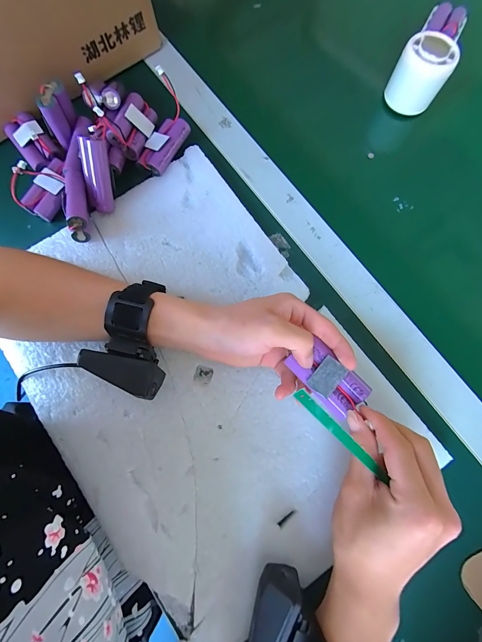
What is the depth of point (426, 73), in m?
0.317
